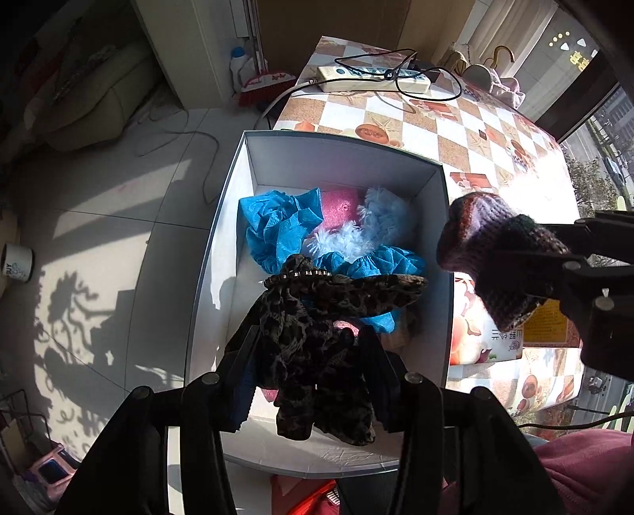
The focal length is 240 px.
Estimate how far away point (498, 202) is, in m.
0.102
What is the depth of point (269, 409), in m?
0.235
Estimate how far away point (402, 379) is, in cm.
7.5
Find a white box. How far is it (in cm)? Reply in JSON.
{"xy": [287, 161], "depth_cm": 24.8}
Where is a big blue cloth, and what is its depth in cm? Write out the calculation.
Pixel: (280, 220)
Edges: (246, 238), (321, 222)
Size in the image = √((321 - 246)² + (238 - 222)²) = 77 px
True size ≈ 7.7 cm
Distance = focal length · true size / size in the image = 240 · 7.7 / 77 = 24.0 cm
